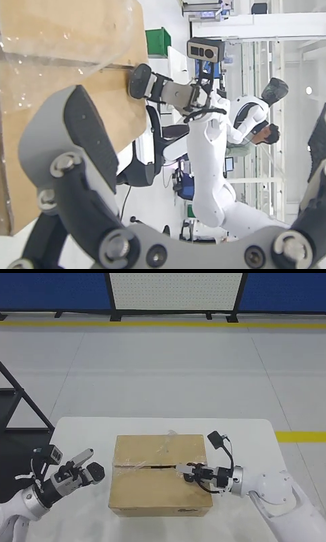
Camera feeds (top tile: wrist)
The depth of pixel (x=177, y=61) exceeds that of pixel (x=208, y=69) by 149 centimeters.
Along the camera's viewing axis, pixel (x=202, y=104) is 39 centimeters out.
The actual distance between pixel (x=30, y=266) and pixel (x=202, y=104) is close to 34 centimeters.
